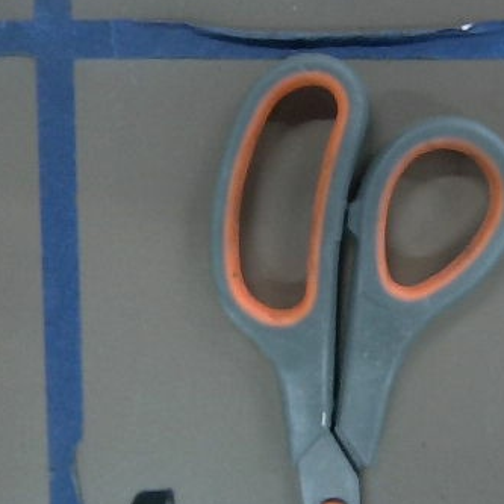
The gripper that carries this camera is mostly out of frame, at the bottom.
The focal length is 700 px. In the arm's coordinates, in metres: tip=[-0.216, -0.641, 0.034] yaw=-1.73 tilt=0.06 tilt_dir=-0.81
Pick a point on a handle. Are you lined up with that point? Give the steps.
Handle: pixel (294, 335)
Spot straight below the gripper: (374, 458)
Offset right in the image ≈ -0.021 m
Offset up in the image ≈ 0.034 m
Image right, in the arm's axes = (cos(yaw), sin(yaw)) = (cos(-1.73), sin(-1.73)) = (-0.159, -0.987)
Image up, in the arm's axes = (-sin(yaw), cos(yaw)) = (0.987, -0.159)
Move = offset right · image right + offset up · image up = -0.021 · (-0.159, -0.987) + 0.034 · (0.987, -0.159) = (0.037, 0.015) m
Target = tip + move = (-0.216, -0.641) + (0.037, 0.015) = (-0.179, -0.626) m
Length of the move = √(0.037² + 0.015²) = 0.040 m
Lined up (within 0.02 m)? 0.040 ≥ 0.02, so no
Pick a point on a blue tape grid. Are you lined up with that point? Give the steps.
Blue tape grid: pixel (59, 40)
Spot straight below the gripper: (374, 458)
Offset right in the image ≈ -0.079 m
Offset up in the image ≈ 0.112 m
Image right, in the arm's axes = (cos(yaw), sin(yaw)) = (cos(-1.73), sin(-1.73)) = (-0.159, -0.987)
Image up, in the arm's axes = (-sin(yaw), cos(yaw)) = (0.987, -0.159)
Move = offset right · image right + offset up · image up = -0.079 · (-0.159, -0.987) + 0.112 · (0.987, -0.159) = (0.123, 0.060) m
Target = tip + move = (-0.216, -0.641) + (0.123, 0.060) = (-0.093, -0.581) m
Length of the move = √(0.123² + 0.060²) = 0.137 m
Lined up (within 0.02 m)? 0.137 ≥ 0.02, so no
